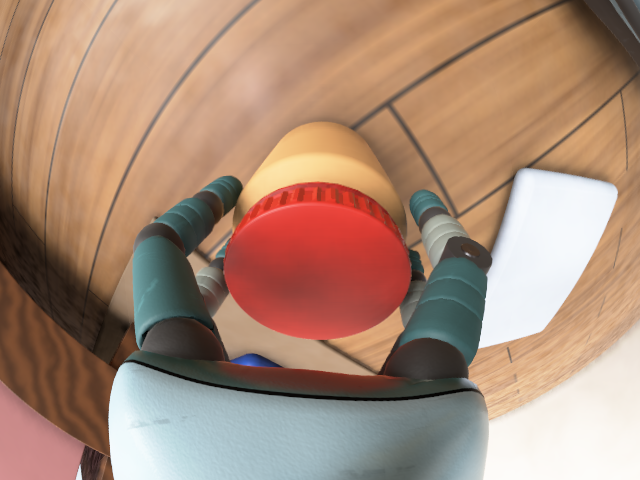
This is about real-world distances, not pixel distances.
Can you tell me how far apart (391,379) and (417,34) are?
0.690 ft

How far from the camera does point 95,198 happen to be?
0.217m

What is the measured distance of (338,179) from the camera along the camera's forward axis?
0.094m

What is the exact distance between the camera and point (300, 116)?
0.580 feet

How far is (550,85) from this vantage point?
0.434ft

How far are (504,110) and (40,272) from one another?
86.0 cm

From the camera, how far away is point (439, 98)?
16.1 cm

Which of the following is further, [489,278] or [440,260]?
[489,278]

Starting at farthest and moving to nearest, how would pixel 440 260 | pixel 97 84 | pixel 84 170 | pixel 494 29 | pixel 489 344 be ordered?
pixel 489 344, pixel 84 170, pixel 97 84, pixel 494 29, pixel 440 260

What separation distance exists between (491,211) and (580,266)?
0.216 meters

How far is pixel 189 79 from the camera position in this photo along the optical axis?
0.509 feet

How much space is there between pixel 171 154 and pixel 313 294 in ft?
0.630

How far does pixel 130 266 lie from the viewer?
264 mm

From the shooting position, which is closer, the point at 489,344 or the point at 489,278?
the point at 489,278

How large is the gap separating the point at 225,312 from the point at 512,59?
1.371ft

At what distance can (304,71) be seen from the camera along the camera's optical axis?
0.512 feet

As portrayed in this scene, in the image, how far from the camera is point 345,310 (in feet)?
0.338

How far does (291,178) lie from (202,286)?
0.061 meters

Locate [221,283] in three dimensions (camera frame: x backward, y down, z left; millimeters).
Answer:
(-108, 20, 45)

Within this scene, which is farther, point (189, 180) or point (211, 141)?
point (189, 180)

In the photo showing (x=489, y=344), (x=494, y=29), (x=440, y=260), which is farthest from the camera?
(x=489, y=344)

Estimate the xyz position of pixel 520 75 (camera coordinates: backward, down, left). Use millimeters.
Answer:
(-135, -145, -176)

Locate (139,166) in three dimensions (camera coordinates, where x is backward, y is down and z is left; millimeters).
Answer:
(-198, -73, 180)
